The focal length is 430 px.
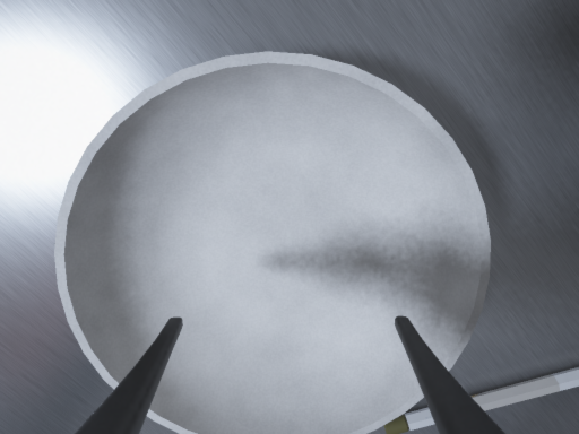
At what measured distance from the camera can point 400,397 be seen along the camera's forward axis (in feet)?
0.508

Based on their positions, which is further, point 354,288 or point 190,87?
point 354,288

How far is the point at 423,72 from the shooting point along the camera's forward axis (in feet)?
0.503

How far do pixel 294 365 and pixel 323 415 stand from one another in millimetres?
22

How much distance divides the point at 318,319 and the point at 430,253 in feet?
0.176

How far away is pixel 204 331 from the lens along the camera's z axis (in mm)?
173

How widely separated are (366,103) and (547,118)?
3.05 inches

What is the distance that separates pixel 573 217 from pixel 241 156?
0.134 m

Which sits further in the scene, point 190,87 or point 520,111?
point 520,111

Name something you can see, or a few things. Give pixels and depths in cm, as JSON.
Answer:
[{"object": "pencil", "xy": [493, 399], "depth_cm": 18.8}, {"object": "bowl", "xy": [273, 245], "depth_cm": 16.7}]

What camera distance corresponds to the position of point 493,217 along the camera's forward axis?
0.557ft

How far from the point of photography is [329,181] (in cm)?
16.0

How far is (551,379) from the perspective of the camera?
7.38 inches

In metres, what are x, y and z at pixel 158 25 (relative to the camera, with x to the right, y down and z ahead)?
(-0.045, -0.066, 0.147)

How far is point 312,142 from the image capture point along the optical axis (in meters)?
0.153

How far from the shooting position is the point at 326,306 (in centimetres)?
17.6

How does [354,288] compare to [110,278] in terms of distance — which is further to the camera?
[354,288]

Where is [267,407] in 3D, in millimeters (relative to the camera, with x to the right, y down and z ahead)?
(-9, 75, 168)
